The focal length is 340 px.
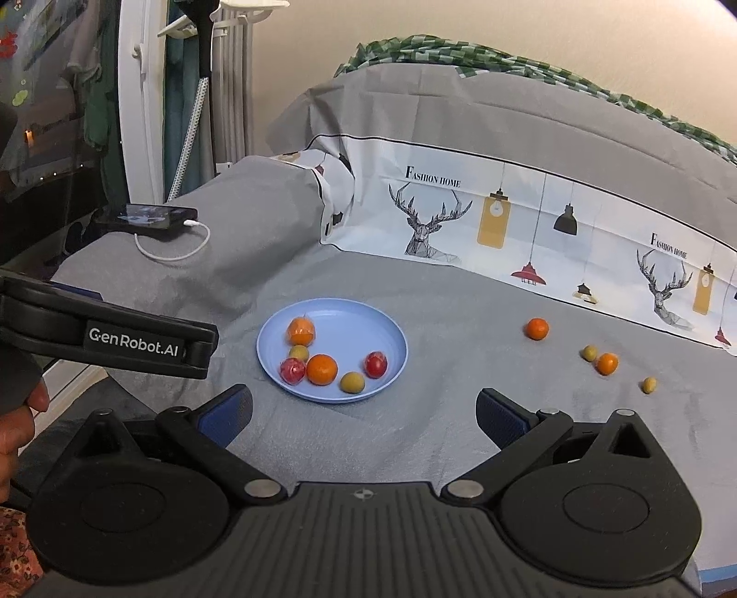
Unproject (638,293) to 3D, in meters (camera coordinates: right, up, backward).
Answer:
(0.639, 0.037, -0.622)

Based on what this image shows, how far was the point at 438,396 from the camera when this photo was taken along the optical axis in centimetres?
41.6

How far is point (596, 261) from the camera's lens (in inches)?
25.77

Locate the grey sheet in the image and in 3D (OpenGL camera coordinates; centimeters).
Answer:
(461, 414), at (11.5, -12.8, -39.2)

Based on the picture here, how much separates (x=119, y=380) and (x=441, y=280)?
0.553m

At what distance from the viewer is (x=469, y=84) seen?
0.639 metres

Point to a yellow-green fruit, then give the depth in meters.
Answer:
(588, 352), 0.476 meters

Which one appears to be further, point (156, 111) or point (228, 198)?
point (156, 111)

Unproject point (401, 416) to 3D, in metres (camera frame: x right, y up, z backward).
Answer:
(0.042, -0.125, -0.388)

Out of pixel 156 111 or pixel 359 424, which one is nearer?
pixel 359 424

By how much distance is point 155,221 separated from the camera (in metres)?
0.380

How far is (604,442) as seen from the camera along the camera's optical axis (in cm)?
6.5

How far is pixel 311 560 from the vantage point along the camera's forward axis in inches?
1.57

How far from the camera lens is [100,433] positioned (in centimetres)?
6.9

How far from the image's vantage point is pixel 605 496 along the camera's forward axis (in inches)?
1.81

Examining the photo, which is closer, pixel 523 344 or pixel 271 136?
pixel 523 344

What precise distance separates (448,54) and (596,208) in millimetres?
509

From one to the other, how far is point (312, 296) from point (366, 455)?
305 millimetres

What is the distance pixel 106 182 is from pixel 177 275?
2.008 meters
